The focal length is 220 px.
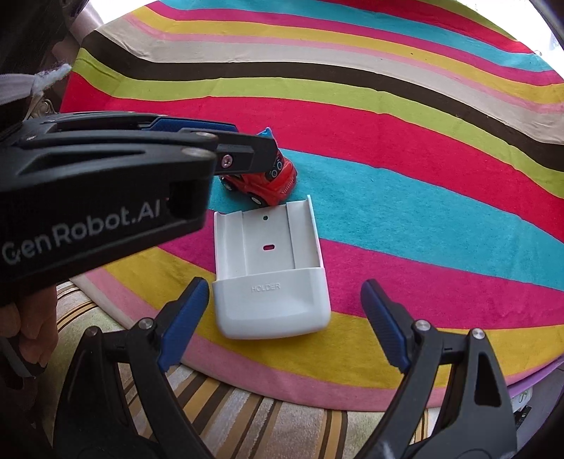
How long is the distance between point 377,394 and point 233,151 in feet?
0.523

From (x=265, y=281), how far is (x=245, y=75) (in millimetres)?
250

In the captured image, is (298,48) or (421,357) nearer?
(421,357)

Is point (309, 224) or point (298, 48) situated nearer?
point (309, 224)

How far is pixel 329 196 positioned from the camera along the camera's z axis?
15.1 cm

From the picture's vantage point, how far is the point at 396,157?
0.516 feet

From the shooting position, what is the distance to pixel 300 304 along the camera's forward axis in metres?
0.103

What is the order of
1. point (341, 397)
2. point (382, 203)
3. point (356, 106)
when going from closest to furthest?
point (341, 397), point (382, 203), point (356, 106)

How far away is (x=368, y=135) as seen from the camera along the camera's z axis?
0.555 ft

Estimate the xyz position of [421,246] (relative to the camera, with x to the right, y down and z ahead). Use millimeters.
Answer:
(94, 19, 129)

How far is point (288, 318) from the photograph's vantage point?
0.101 metres

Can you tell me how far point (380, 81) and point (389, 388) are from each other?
0.292 m

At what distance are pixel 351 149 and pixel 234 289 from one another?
136 millimetres

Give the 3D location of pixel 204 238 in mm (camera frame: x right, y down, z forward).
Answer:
(-60, 14, 151)

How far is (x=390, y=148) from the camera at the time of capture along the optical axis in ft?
0.529

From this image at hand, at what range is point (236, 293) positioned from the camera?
0.109 m

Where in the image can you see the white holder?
(271, 272)

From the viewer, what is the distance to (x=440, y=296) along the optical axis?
4.48 inches
